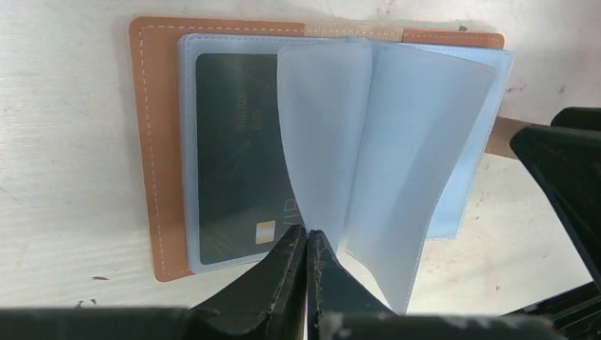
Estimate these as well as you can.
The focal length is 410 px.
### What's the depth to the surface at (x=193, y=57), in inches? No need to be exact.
About 6 inches from the camera.

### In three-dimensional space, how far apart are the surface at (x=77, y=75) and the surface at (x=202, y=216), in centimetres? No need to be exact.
Close to 7 centimetres.

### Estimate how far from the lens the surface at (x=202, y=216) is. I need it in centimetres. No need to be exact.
Depth: 17 centimetres.

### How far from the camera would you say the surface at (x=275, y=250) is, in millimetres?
About 115 millimetres.

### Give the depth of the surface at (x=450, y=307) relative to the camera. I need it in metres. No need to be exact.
Somewhere near 0.29 metres.

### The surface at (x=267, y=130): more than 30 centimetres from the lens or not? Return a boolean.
False

